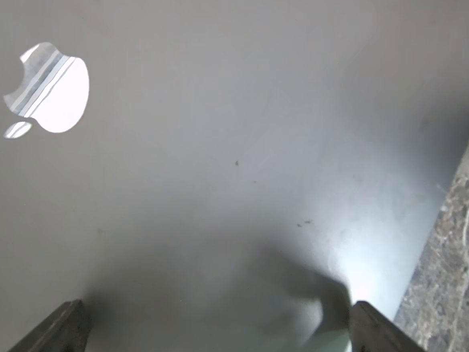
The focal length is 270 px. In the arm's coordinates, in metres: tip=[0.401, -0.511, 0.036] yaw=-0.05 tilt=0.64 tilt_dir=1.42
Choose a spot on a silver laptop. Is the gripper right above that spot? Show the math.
Silver laptop: pixel (131, 110)
Where the gripper would land: (214, 311)
Offset right in the picture ≈ -0.033 m
Offset up in the picture ≈ 0.070 m
Picture right, in the arm's axes = (cos(yaw), sin(yaw)) = (cos(-0.05), sin(-0.05)) = (0.999, -0.050)
Picture up, in the arm's axes = (-sin(yaw), cos(yaw)) = (0.050, 0.999)
Move = offset right × picture right + offset up × picture up = -0.033 × (0.999, -0.050) + 0.070 × (0.050, 0.999) = (-0.029, 0.072) m
New position = tip + move = (0.401, -0.511) + (-0.029, 0.072) = (0.372, -0.439) m
Distance to move = √((-0.029)² + 0.072²) = 0.078 m
Lined up (within 0.02 m)? 0.078 ≥ 0.02, so no
